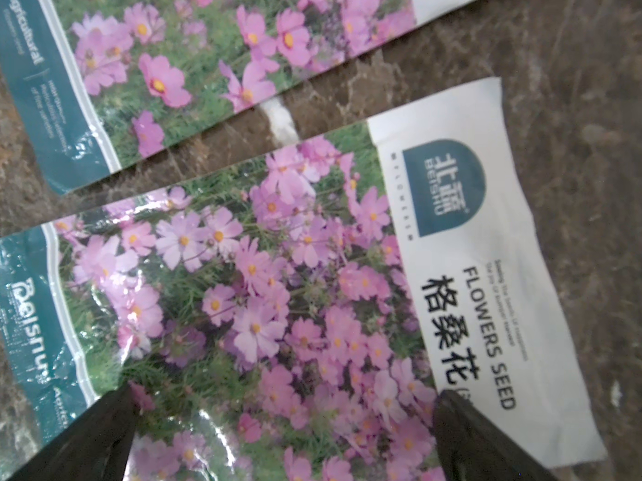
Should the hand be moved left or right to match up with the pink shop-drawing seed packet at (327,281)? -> Right.
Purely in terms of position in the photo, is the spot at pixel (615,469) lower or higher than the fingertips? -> Lower.
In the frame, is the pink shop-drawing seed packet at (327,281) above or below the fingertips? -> Above.
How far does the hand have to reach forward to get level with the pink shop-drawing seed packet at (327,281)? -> About 18 mm.
